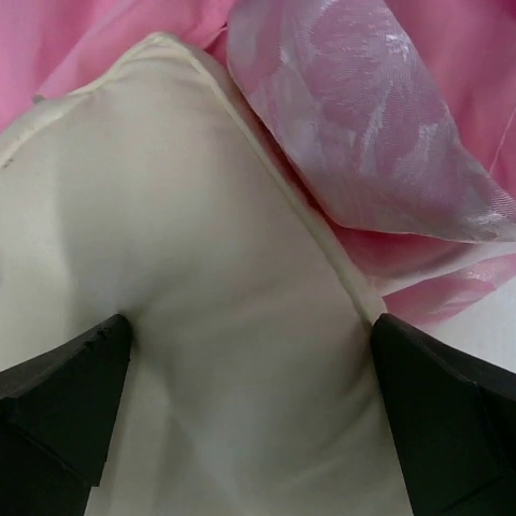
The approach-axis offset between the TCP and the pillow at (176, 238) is 2.1 cm.
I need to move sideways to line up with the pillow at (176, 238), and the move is 2.5 cm left.
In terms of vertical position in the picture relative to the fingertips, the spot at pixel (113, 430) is further down.
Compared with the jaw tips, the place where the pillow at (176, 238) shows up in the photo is higher.
